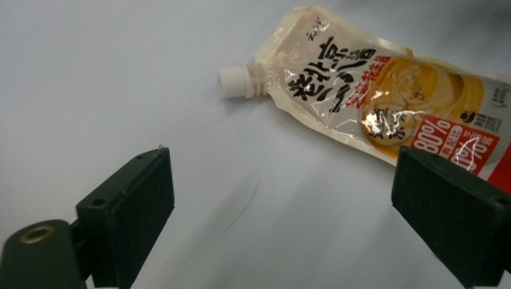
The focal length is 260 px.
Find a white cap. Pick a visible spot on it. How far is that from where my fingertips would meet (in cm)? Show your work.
Where the fingertips would meet: at (277, 162), depth ≈ 11.4 cm
White cap: at (235, 80), depth ≈ 15.6 cm
Forward = object depth − fingertip depth = 15.6 − 11.4 = 4.2 cm
Right of the fingertips ≈ -2.1 cm
Down from the fingertips ≈ -4.6 cm
Total distance = √(forward² + right² + down²) = √(4.2² + (-2.1)² + (-4.6)²) = 6.6 cm
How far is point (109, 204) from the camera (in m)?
0.061
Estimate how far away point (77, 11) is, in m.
0.242
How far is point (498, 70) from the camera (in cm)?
16.3
